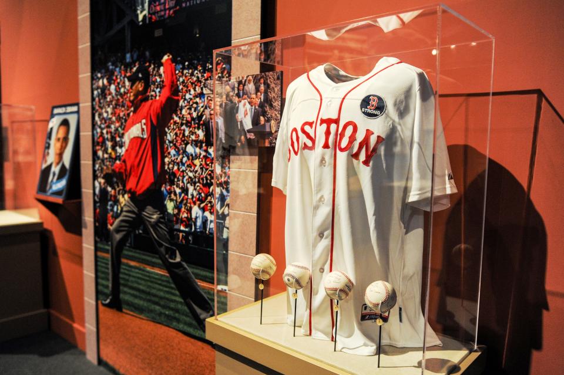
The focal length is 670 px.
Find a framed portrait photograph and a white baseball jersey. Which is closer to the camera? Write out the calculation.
Framed portrait photograph: at (59, 152), depth ≈ 364.1 cm
White baseball jersey: at (361, 193), depth ≈ 181.7 cm
Comparison: 181.7 < 364.1
Closer to the camera: white baseball jersey
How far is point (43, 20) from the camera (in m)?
3.792
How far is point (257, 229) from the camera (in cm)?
233.4
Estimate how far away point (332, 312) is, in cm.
190.0
